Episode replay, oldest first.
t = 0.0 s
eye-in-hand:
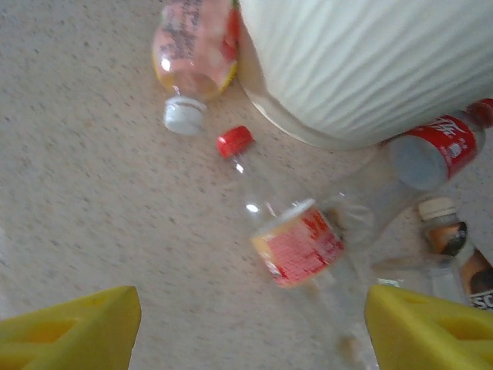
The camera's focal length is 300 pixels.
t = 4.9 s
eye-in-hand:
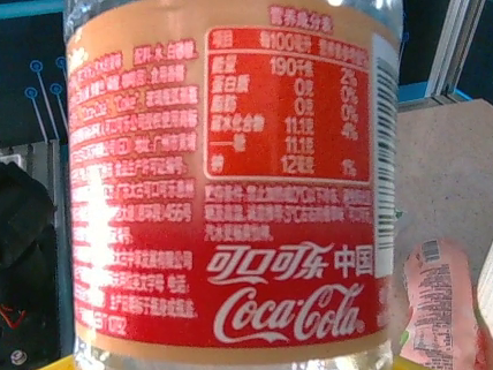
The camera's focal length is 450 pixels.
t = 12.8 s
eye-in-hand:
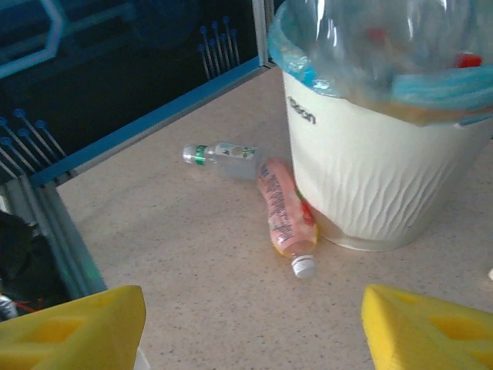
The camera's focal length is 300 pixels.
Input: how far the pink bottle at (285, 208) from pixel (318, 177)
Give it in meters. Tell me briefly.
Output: Straight line: 0.09 metres.
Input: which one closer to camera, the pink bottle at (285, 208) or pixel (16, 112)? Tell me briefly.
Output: The pink bottle at (285, 208), it seems.
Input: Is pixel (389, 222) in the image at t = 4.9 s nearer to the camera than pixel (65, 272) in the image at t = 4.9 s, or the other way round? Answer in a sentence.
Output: The closer one is pixel (389, 222) in the image at t = 4.9 s.
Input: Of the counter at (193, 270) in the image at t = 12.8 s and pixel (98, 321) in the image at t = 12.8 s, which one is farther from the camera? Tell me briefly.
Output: The counter at (193, 270) in the image at t = 12.8 s.
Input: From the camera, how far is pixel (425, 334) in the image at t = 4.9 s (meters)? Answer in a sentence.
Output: The depth is 0.38 metres.
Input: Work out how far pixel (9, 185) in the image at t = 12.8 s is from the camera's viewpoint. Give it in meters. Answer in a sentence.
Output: Pixel (9, 185) in the image at t = 12.8 s sits about 0.66 metres away.
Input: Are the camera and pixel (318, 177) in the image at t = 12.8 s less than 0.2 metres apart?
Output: No.
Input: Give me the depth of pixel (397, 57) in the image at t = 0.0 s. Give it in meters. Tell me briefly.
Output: 0.16 metres from the camera.
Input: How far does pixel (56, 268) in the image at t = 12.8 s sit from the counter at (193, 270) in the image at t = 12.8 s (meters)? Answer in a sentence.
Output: It's about 0.22 metres.
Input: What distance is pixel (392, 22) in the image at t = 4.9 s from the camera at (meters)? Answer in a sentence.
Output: Its depth is about 0.07 metres.
